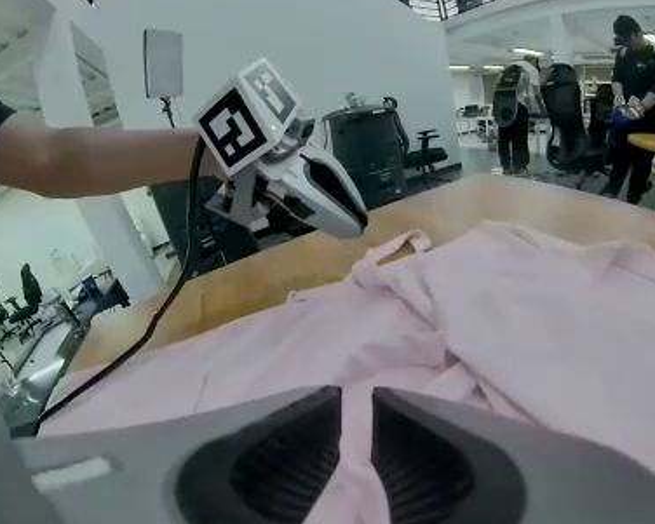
**Question:** Which of the surface at (288, 124) or the surface at (378, 67) is the shorter distance from the camera? Tell me briefly.
**Answer:** The surface at (288, 124), I think.

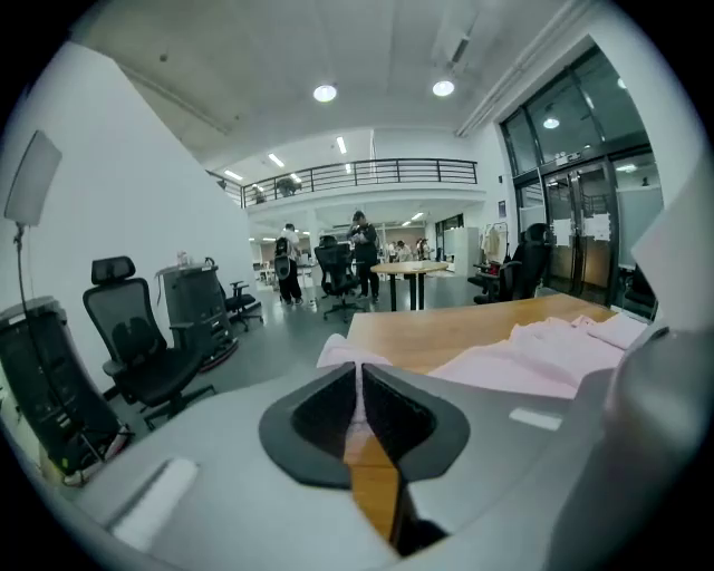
**Question:** Which of the surface at (309, 136) or the surface at (485, 341) is the shorter distance from the camera? Tell me briefly.
**Answer:** The surface at (485, 341), I think.

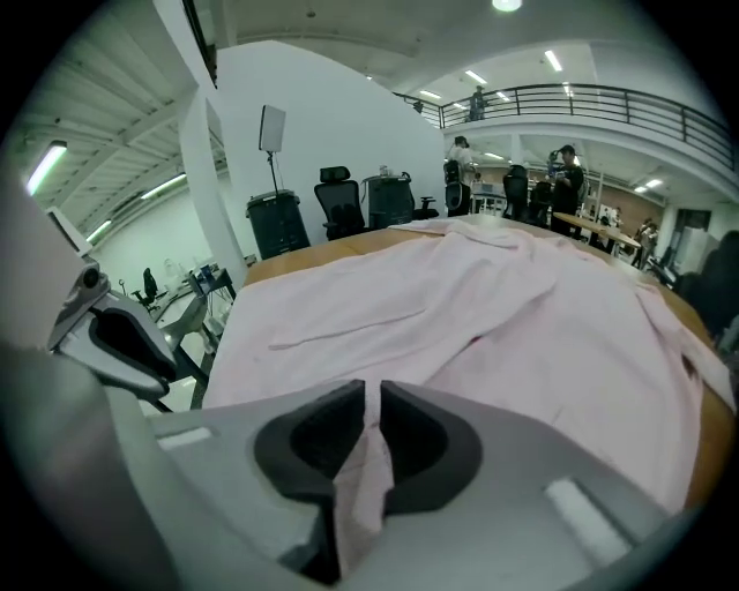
**Question:** Which of the surface at (353, 223) or the surface at (437, 142) is the shorter distance from the camera? Tell me briefly.
**Answer:** The surface at (353, 223), I think.

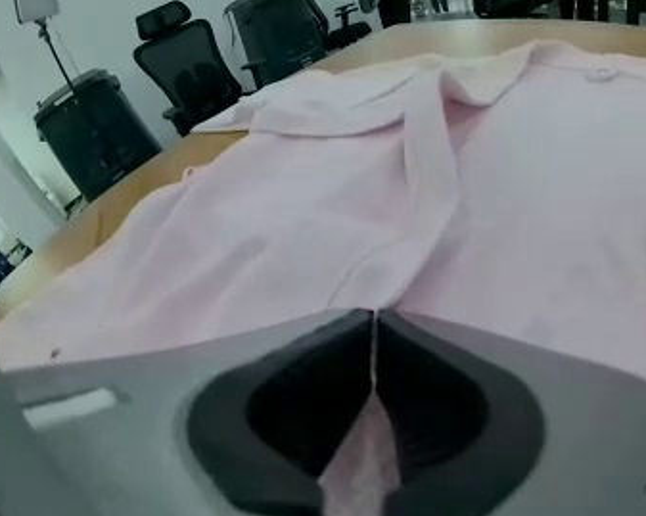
**Question:** Which of the surface at (464, 56) or the surface at (321, 156) is the shorter distance from the camera? Tell me briefly.
**Answer:** The surface at (321, 156), I think.

